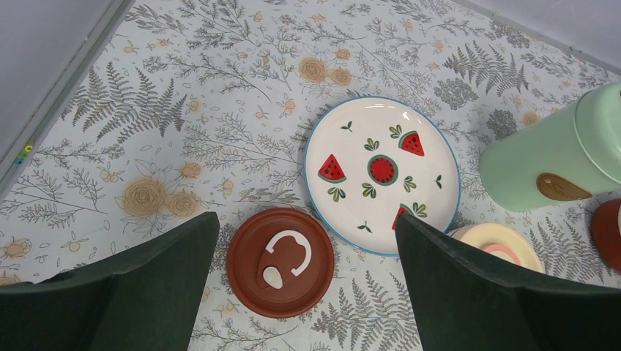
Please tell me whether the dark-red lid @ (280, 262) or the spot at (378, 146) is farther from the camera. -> The spot at (378, 146) is deeper.
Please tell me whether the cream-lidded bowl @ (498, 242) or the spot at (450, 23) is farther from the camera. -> The spot at (450, 23) is deeper.
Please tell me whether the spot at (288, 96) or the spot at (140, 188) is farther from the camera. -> The spot at (288, 96) is deeper.
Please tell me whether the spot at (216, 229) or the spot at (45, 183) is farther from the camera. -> The spot at (45, 183) is deeper.
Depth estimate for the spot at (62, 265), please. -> About 30.2cm.
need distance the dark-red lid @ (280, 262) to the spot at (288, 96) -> I get 20.9cm.
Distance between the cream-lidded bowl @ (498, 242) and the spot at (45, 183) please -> roughly 48.1cm
